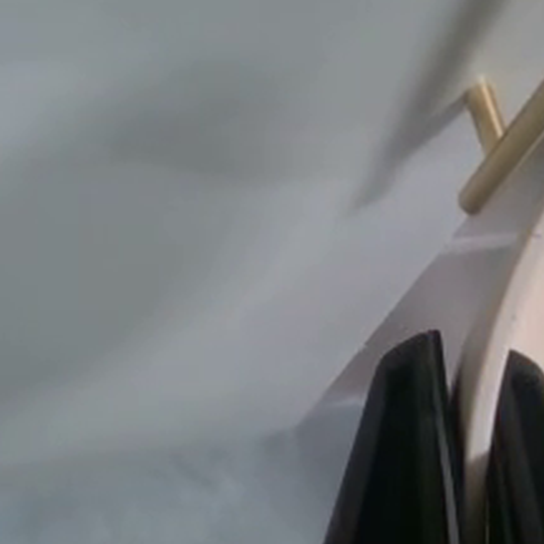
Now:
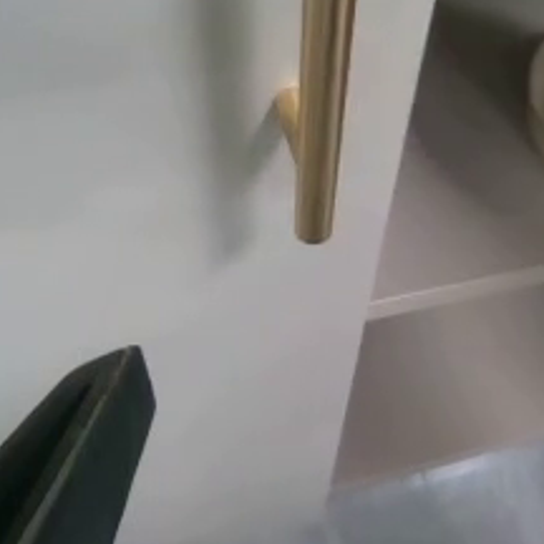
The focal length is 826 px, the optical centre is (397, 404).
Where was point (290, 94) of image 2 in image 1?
[481, 90]
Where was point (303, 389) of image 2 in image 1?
[346, 314]
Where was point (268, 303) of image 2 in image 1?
[364, 243]
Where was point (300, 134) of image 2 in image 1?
[490, 126]
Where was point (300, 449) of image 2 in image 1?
[312, 364]
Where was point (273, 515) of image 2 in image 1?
[255, 419]
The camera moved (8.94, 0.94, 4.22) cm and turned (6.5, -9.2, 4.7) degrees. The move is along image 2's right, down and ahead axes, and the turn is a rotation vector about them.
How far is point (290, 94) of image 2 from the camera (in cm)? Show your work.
Match in image 1: (481, 90)
Lens distortion: small
With the camera's turn undone = (481, 90) rotated by (-6.5, 9.2, -4.7) degrees = (590, 175)
Disparity in x = 590 - 290 = 300 px
Pixels from centre = 590 - 397 = 193 px
Depth = (focal length · move right - pixels from centre · move ahead) / disparity = (826 · 8.94 - 193 · 4.22) / 300 = (7384.44 - 814.46) / 300 = 6569.98 / 300 = 21.9 cm
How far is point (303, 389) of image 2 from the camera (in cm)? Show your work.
Match in image 1: (346, 314)
Lens distortion: small
With the camera's turn undone = (346, 314) rotated by (-6.5, 9.2, -4.7) degrees = (476, 407)
Disparity in x = 476 - 303 = 173 px
Pixels from centre = 476 - 397 = 79 px
Depth = (focal length · move right - pixels from centre · move ahead) / disparity = (826 · 8.94 - 79 · 4.22) / 173 = (7384.44 - 333.38) / 173 = 7051.06 / 173 = 40.8 cm
